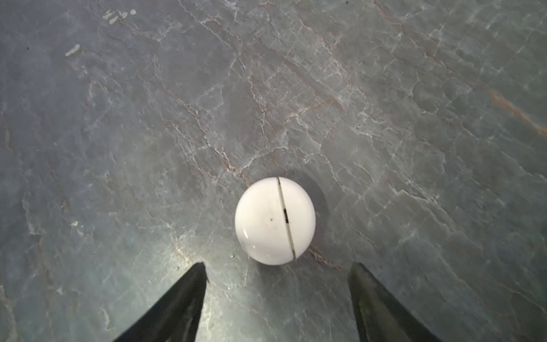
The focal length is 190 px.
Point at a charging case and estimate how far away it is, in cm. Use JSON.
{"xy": [275, 220], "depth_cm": 11.5}
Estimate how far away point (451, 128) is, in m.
0.134
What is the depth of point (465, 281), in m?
0.114
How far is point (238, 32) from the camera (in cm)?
17.3
